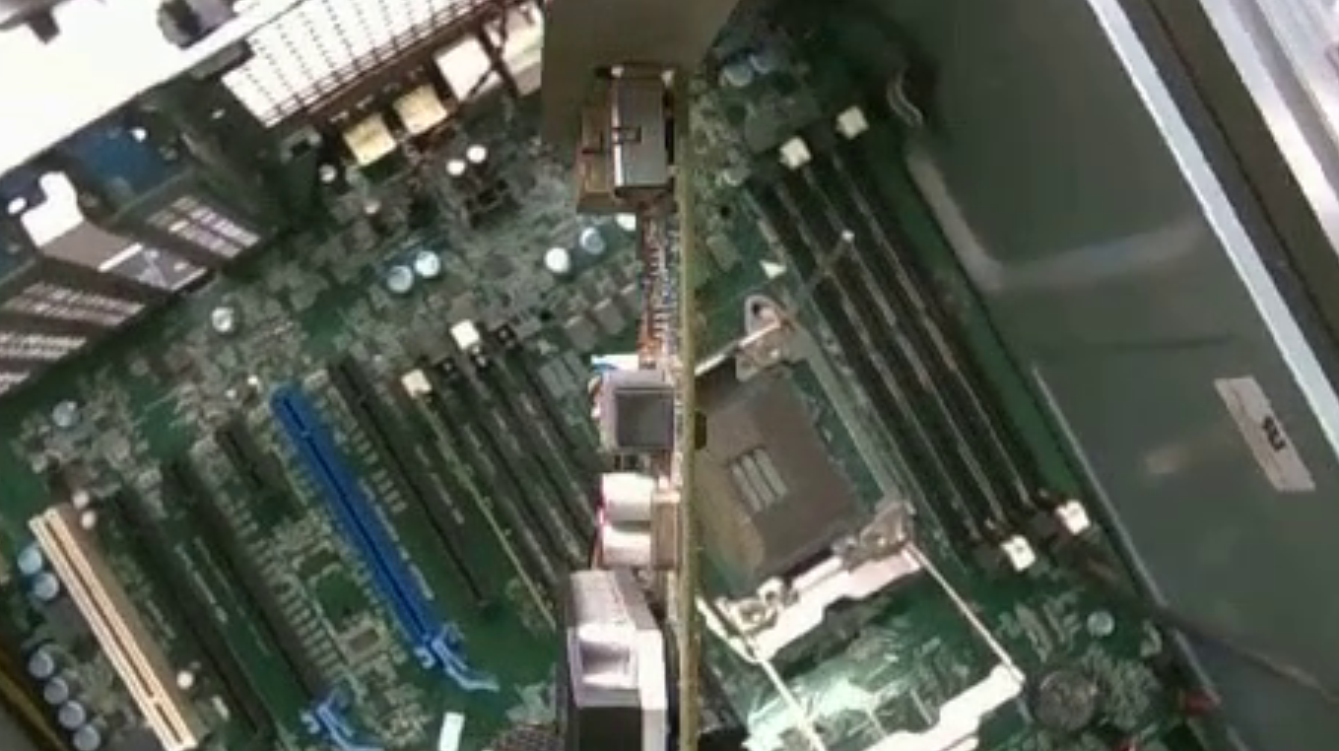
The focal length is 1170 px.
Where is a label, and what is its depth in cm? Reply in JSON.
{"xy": [1245, 400], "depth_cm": 27.2}
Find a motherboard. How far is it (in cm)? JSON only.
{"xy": [285, 527], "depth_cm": 37.0}
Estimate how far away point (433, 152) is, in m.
0.363
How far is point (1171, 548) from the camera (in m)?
0.348
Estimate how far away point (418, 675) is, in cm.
37.3
